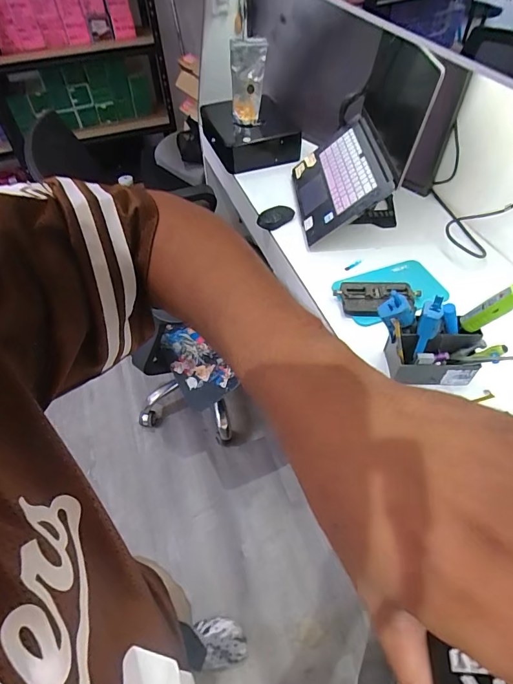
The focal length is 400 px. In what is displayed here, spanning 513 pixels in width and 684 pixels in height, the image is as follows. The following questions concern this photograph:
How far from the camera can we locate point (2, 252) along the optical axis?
0.23m

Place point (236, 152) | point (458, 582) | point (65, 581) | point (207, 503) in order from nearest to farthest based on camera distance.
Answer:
point (458, 582) < point (65, 581) < point (236, 152) < point (207, 503)

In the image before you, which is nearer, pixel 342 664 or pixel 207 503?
pixel 342 664

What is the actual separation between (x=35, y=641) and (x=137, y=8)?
1.72 meters

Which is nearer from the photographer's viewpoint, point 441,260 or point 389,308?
point 389,308

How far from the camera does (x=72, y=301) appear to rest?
262 millimetres

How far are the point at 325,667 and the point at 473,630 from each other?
4.166 ft

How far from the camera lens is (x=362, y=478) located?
152 mm

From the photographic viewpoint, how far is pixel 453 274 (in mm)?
1003

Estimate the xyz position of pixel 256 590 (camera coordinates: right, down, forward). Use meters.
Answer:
(0.001, 0.745, 1.213)

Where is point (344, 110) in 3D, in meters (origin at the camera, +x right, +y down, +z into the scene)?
(0.235, -0.615, 1.077)

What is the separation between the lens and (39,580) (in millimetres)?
194

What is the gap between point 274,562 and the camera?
124.5 cm

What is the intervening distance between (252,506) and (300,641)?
0.38 meters

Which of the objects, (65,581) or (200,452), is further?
(200,452)

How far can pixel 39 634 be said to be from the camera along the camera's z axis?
18.1 centimetres

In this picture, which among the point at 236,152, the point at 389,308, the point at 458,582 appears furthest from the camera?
the point at 236,152

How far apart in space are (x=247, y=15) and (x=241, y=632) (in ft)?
5.04

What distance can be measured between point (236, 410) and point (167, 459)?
0.31 metres

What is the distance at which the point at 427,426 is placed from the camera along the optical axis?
153 mm

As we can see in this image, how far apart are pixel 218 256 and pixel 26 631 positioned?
0.21m

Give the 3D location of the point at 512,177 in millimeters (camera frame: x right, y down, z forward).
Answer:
(562, -361, 887)

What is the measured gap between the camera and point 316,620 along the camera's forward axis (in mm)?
1150
